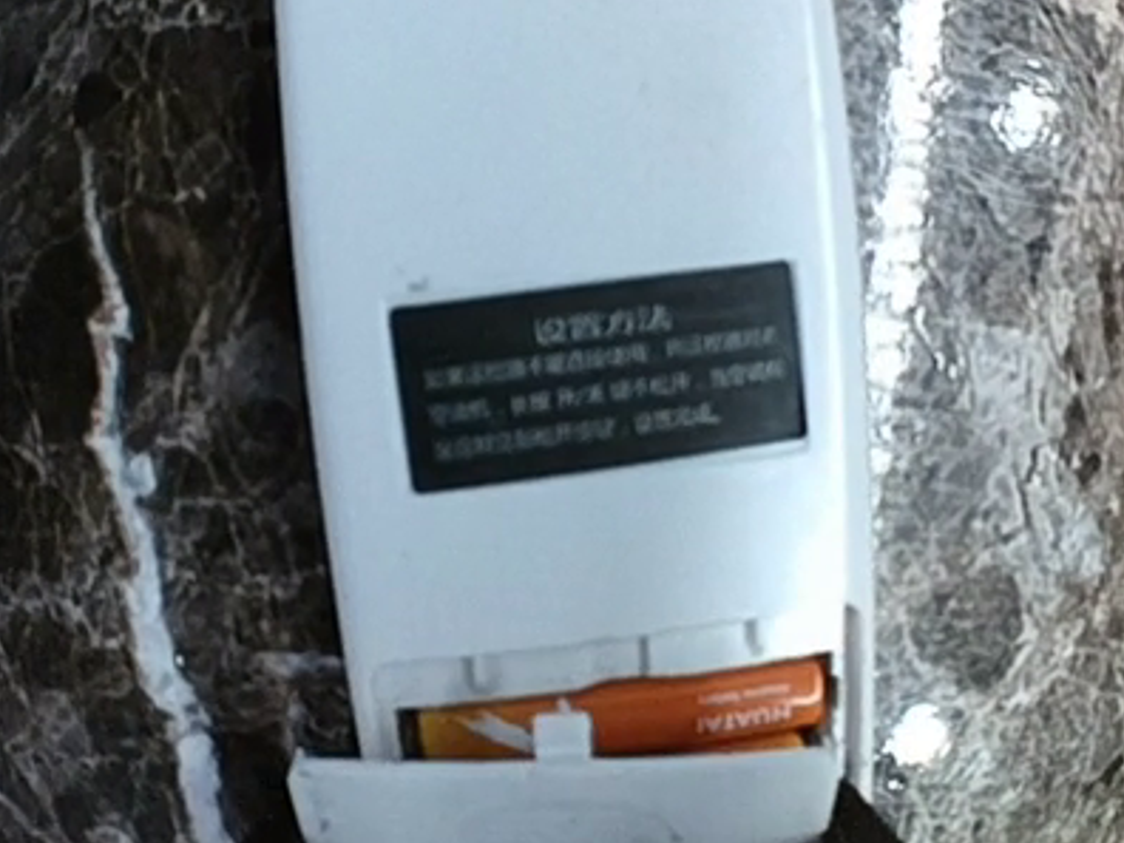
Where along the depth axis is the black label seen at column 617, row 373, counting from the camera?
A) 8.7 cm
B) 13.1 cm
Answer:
A) 8.7 cm
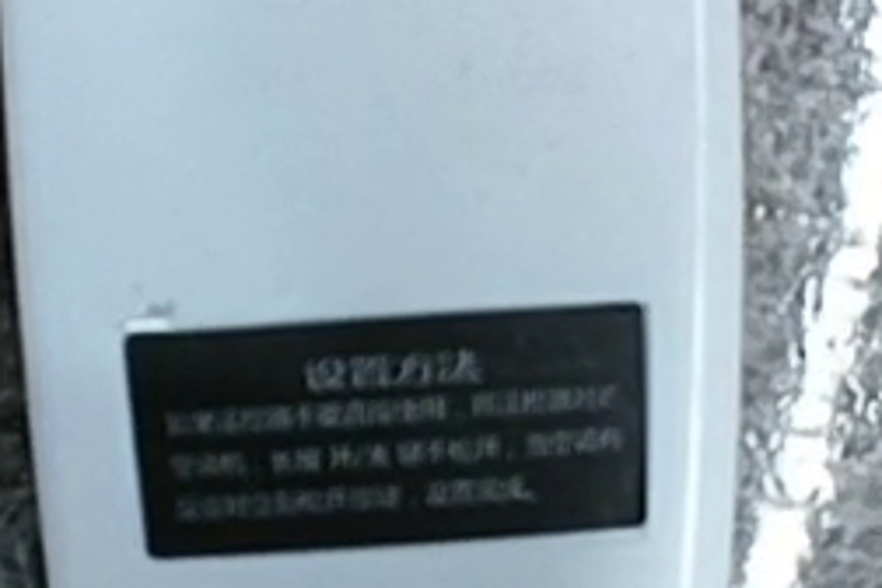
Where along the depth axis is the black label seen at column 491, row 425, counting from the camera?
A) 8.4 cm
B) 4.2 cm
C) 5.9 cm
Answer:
A) 8.4 cm
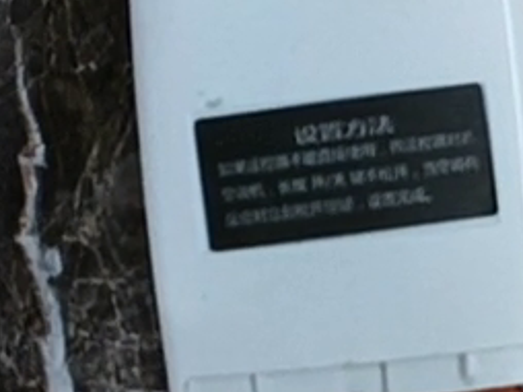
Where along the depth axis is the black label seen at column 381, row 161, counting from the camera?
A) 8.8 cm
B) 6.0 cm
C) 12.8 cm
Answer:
A) 8.8 cm
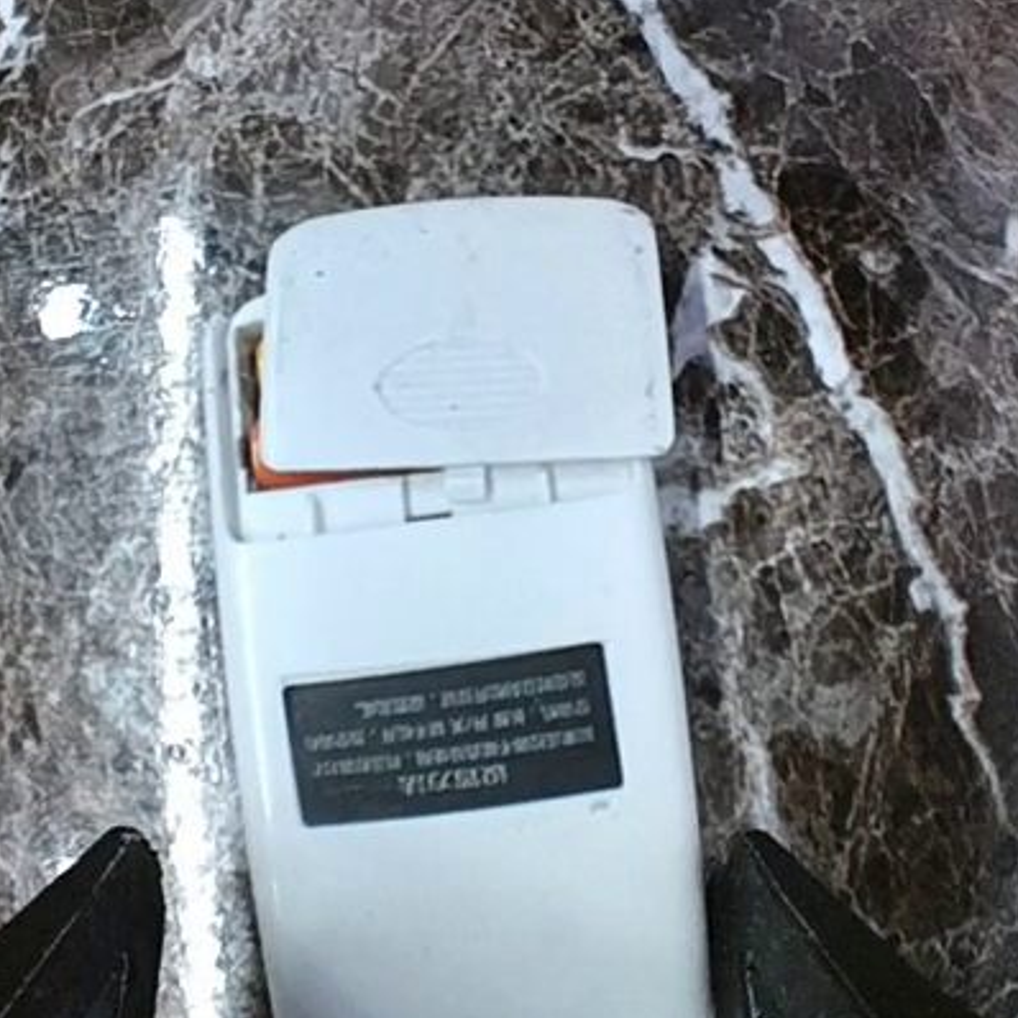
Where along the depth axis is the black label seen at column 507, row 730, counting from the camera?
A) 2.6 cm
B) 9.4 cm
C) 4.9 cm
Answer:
B) 9.4 cm
